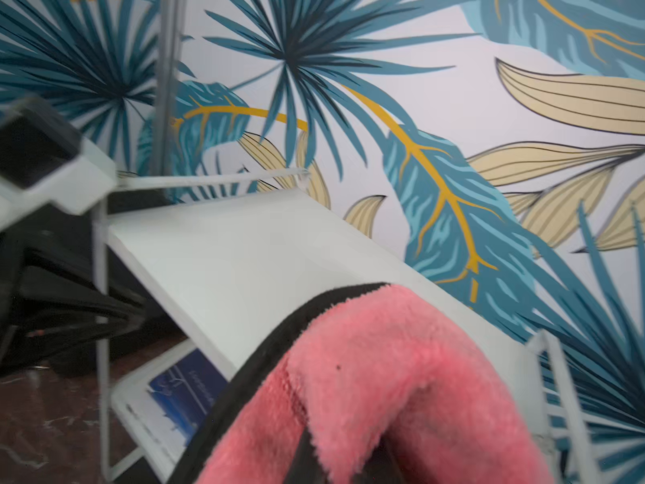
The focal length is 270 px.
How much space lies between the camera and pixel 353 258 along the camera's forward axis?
25.2 centimetres

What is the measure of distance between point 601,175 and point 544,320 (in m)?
0.21

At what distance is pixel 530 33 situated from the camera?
0.33 meters

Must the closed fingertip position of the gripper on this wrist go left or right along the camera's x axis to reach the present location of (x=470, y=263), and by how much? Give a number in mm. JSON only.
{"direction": "right", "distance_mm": 242}

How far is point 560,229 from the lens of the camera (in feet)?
1.20

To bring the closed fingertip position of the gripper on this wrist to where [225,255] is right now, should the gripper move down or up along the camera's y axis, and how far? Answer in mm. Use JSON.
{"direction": "up", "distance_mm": 41}

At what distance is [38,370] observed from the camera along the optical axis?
41.0 centimetres

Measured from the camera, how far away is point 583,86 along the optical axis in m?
0.32

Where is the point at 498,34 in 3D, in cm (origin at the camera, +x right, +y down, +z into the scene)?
(24.1, -26.4, 35.2)

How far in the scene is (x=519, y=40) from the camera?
1.120 feet

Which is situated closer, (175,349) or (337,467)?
(337,467)

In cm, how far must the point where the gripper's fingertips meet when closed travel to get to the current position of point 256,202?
20.9

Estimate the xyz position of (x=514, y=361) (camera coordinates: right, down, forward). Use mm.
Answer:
(159, 92, 216)

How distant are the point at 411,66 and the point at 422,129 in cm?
9.0

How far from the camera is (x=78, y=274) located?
0.19m

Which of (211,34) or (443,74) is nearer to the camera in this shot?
(443,74)

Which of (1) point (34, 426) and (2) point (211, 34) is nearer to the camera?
(1) point (34, 426)

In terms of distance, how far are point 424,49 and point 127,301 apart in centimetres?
47.2

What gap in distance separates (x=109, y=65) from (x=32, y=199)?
618mm

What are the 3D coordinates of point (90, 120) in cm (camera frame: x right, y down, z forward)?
(-48.6, -23.9, 60.4)

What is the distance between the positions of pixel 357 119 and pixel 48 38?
1.794 feet

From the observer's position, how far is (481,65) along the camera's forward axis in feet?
1.21

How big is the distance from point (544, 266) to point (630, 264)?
94 mm

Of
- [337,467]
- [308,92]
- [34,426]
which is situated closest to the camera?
[337,467]

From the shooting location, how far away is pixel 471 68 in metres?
0.38

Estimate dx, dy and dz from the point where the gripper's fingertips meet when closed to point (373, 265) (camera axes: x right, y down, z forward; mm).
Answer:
(42, -29, 158)

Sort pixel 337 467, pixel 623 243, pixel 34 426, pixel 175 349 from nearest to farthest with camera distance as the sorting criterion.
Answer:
pixel 337 467, pixel 175 349, pixel 623 243, pixel 34 426
